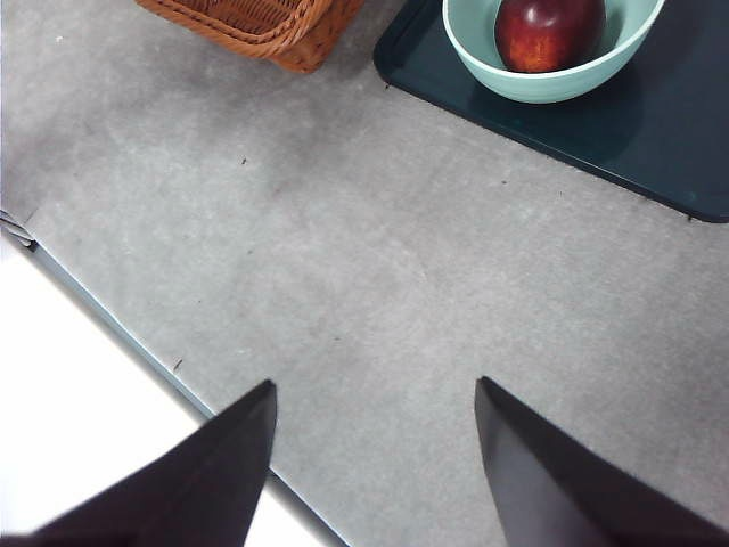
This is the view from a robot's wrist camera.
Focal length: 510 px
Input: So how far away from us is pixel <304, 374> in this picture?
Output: ~0.321 metres
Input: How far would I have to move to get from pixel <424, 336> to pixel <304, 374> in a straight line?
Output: ~0.079 metres
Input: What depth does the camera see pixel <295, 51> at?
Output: ~0.366 metres
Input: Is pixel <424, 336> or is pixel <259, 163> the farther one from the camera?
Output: pixel <259, 163>
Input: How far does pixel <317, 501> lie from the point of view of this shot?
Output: ~0.294 metres
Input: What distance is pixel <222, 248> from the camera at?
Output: ~0.373 metres
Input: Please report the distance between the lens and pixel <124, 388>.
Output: ~0.360 metres
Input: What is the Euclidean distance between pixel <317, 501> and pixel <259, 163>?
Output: ~0.239 metres
